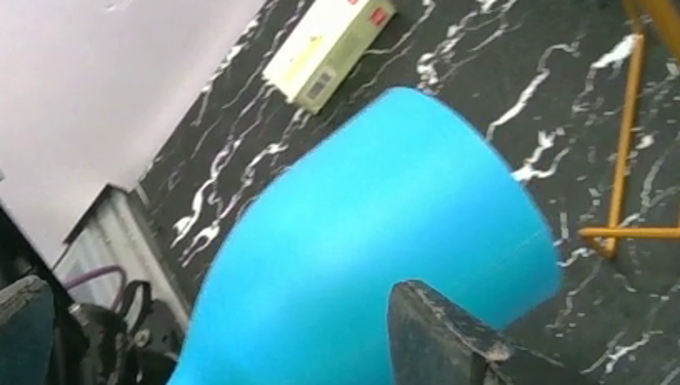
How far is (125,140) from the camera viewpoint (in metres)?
0.80

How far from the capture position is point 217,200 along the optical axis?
0.69 m

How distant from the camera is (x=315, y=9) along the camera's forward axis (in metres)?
0.64

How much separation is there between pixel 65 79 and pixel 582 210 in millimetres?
523

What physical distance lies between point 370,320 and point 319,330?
14 mm

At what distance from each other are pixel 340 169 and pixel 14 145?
62.7 cm

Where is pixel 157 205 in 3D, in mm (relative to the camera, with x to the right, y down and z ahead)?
(-193, 14, 746)

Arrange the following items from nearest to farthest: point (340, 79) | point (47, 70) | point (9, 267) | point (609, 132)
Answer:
point (9, 267), point (609, 132), point (340, 79), point (47, 70)

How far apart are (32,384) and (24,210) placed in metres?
0.71

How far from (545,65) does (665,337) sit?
201 millimetres

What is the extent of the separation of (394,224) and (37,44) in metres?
0.61

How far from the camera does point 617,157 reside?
0.45 meters

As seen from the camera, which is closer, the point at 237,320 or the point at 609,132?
the point at 237,320

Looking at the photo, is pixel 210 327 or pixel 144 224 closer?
pixel 210 327

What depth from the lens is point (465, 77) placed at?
1.811 feet

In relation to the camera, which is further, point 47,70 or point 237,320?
point 47,70

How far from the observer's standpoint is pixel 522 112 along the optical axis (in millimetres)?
507

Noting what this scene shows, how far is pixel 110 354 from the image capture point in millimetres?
519

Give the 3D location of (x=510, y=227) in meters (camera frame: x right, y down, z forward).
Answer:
(0.044, 0.009, 0.198)

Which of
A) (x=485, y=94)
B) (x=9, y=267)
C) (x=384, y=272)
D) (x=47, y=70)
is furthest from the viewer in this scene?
(x=47, y=70)

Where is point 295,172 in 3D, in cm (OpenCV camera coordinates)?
(-1.4, -0.6, 22.0)

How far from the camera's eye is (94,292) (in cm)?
75.2

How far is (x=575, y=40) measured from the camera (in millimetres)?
505
